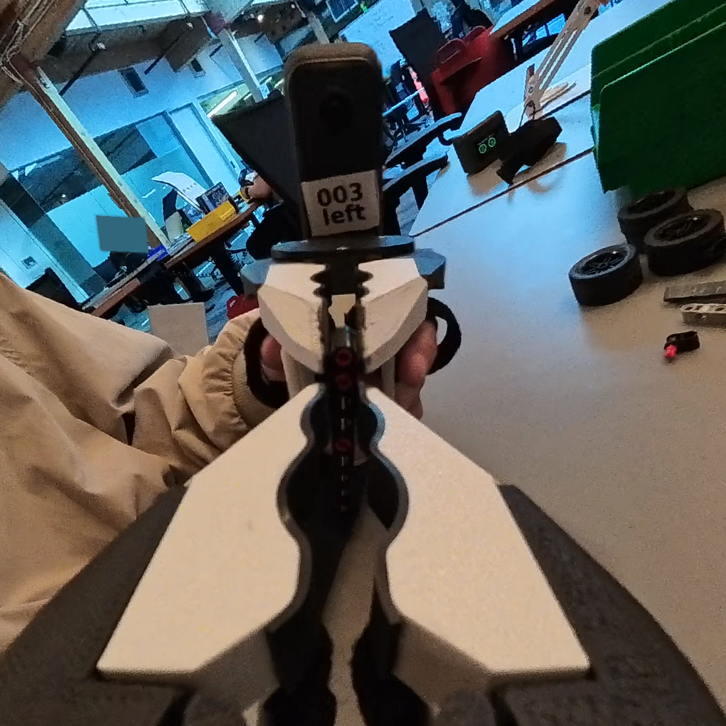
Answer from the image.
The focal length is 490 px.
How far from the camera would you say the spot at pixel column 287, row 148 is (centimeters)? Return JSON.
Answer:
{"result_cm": 128.3}
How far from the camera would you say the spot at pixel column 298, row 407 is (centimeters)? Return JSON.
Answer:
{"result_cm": 12.0}
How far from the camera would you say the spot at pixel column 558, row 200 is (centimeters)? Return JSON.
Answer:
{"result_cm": 57.6}
